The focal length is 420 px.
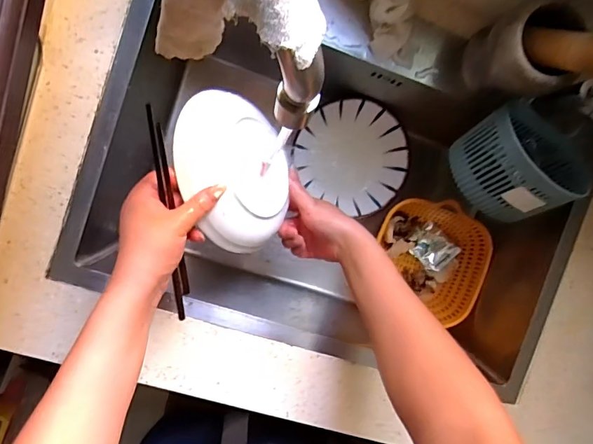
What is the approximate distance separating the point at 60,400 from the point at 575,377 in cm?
66.1

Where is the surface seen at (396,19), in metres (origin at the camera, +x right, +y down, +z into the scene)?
(0.116, -0.235, 0.486)

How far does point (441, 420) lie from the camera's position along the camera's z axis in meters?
0.36

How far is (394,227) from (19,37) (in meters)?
0.61

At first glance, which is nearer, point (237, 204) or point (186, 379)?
point (237, 204)

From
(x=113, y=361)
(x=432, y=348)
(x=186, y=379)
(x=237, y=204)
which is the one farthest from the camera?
(x=186, y=379)

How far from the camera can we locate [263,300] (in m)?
0.65

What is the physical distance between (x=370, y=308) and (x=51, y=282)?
37.5 cm

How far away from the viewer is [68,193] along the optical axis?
0.49 meters

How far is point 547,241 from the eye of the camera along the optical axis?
0.74m

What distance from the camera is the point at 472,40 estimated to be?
0.52 meters

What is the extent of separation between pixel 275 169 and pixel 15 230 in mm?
312

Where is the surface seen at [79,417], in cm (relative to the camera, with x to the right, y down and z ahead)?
(-17.3, 15.6, 33.2)

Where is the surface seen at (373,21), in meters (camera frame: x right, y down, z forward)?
(0.093, -0.243, 0.505)

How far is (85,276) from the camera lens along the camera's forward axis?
0.51 m

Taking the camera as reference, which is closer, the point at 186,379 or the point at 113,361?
the point at 113,361

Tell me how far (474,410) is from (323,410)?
0.813 feet

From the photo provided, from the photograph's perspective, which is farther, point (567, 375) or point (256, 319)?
point (567, 375)

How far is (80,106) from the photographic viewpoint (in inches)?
18.96

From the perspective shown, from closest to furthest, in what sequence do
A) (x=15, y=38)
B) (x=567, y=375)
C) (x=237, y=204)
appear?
(x=15, y=38) < (x=237, y=204) < (x=567, y=375)

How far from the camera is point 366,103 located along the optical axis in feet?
2.19

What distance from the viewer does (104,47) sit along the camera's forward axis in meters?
0.48

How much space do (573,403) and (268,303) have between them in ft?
1.56
